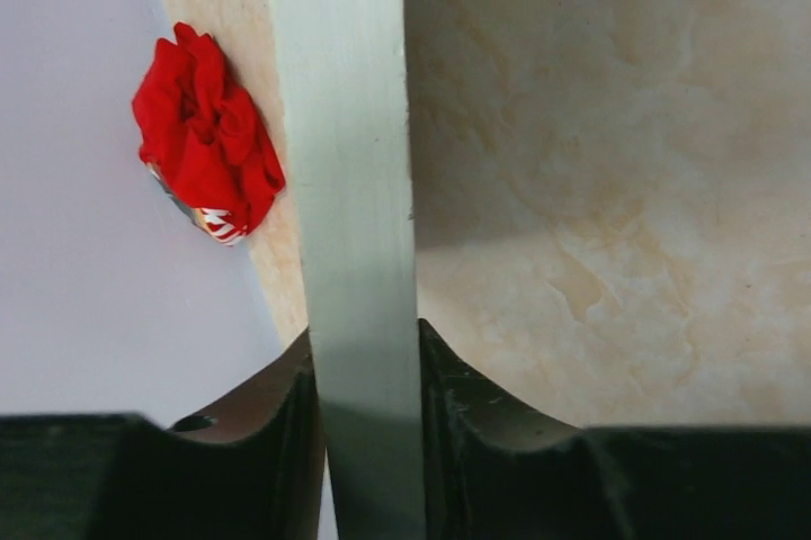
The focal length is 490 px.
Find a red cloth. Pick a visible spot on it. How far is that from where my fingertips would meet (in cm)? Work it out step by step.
Where the fingertips would meet: pixel (373, 333), depth ≈ 14.9 cm
Red cloth: pixel (207, 145), depth ≈ 49.0 cm
Forward = object depth - fingertip depth = 49.0 - 14.9 = 34.1 cm
Right of the fingertips ≈ -16.7 cm
Down from the fingertips ≈ -14.5 cm
Straight-line distance = sqrt(forward^2 + right^2 + down^2) = sqrt(34.1^2 + (-16.7)^2 + (-14.5)^2) = 40.6 cm
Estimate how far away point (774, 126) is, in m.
0.186
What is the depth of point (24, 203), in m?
0.565
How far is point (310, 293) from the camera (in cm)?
9.1
